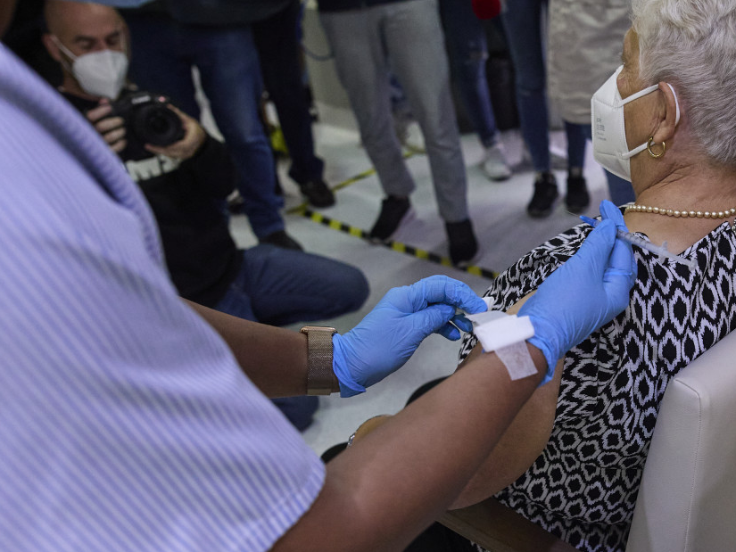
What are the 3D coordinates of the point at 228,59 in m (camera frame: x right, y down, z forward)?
(-0.51, -0.79, 2.82)

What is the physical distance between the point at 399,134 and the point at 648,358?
12.0ft

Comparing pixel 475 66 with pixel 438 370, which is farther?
pixel 475 66

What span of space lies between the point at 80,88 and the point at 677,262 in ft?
5.89

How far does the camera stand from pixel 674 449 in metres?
0.75

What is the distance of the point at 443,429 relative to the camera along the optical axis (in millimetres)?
592

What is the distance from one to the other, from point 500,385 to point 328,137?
4.25 m

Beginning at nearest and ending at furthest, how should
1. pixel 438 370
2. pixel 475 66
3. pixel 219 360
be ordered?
pixel 219 360 → pixel 438 370 → pixel 475 66

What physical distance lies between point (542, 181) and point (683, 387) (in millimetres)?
2539

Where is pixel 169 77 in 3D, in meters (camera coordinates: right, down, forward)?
(-0.73, -0.73, 2.86)

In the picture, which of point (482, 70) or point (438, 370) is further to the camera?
point (482, 70)

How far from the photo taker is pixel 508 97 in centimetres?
356

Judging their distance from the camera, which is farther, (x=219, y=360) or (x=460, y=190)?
(x=460, y=190)

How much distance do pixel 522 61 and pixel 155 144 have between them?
5.27 ft

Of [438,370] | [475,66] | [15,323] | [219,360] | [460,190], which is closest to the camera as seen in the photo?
[15,323]

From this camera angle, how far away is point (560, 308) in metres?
0.74

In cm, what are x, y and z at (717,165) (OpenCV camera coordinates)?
(47, -15, 98)

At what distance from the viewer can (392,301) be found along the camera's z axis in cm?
100

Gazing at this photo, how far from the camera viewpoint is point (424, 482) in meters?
0.58

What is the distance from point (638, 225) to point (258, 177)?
2145 millimetres

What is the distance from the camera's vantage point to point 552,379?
2.91 feet

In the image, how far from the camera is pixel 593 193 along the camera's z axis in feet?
10.6

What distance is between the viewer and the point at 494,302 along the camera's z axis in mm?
1004
